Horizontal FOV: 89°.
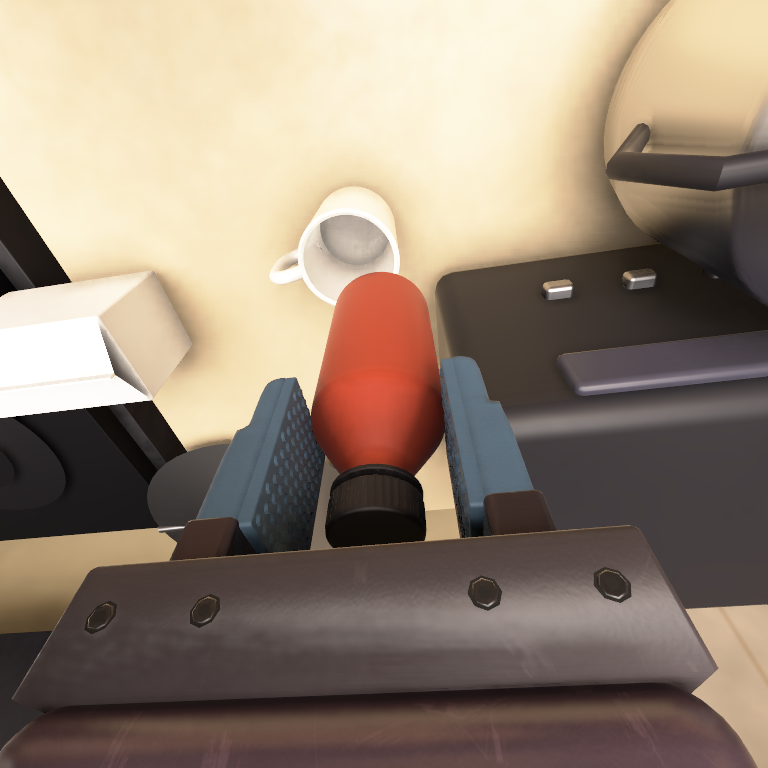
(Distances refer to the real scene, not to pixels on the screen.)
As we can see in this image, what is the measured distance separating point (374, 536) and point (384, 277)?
113 mm

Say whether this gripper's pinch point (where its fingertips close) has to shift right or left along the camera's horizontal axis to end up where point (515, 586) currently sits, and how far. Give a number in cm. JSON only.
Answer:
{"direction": "right", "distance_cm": 2.1}

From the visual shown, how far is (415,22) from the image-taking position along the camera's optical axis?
27.1 centimetres

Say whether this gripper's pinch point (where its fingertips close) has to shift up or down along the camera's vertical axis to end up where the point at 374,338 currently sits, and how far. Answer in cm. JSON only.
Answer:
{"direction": "up", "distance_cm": 2.5}

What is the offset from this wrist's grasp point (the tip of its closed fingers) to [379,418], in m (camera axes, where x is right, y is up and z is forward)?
(0.001, 0.000, -0.020)

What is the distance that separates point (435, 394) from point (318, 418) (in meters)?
0.04

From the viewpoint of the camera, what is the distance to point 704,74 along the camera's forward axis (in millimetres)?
190

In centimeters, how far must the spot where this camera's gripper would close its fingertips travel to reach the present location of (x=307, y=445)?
2.5

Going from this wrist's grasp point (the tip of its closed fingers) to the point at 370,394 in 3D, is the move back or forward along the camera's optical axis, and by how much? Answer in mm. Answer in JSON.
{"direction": "back", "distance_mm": 18}

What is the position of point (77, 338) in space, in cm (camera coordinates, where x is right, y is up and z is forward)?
(-24.7, 3.7, 31.2)

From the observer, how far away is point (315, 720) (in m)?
0.05

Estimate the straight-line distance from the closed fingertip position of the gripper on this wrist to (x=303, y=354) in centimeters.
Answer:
32.8

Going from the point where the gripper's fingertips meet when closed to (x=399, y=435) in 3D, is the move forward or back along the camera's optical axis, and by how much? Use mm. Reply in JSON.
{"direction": "back", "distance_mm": 20}

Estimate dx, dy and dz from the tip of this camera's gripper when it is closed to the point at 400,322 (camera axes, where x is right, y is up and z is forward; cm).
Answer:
(0.8, 3.2, 1.1)

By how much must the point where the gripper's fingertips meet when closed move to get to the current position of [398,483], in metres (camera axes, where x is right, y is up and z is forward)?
(0.006, -0.016, -0.033)

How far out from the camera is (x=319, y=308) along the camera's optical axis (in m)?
0.41

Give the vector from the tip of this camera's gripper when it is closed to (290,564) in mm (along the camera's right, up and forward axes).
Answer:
(-13, -21, -66)

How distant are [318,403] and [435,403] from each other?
0.04 m

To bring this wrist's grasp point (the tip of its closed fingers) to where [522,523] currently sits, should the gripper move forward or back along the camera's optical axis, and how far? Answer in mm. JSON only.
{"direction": "back", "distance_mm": 61}

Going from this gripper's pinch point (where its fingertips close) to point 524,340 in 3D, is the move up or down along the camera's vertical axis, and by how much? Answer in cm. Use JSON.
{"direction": "up", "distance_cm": 3.9}
